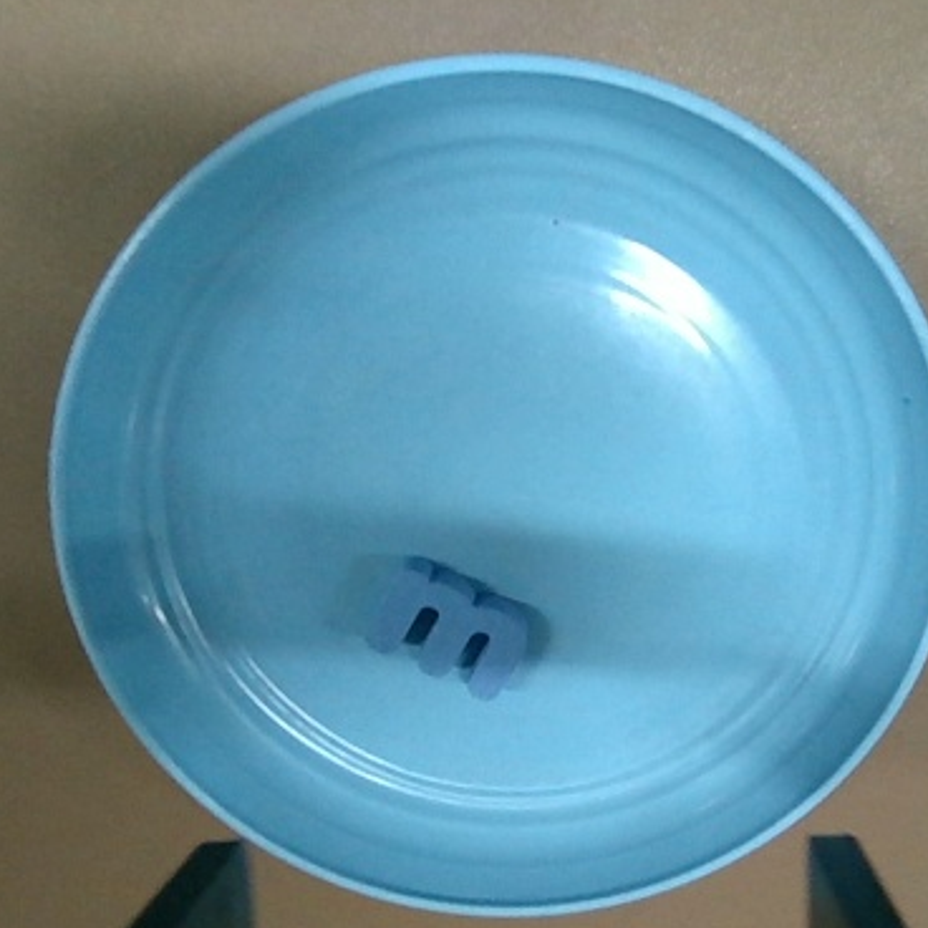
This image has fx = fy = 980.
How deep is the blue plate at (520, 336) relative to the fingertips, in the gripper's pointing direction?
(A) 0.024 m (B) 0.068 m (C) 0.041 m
(B)
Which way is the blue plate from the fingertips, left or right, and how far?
left 0.005 m
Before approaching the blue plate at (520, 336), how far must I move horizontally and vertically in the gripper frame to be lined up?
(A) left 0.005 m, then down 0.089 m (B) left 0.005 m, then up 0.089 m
(B)
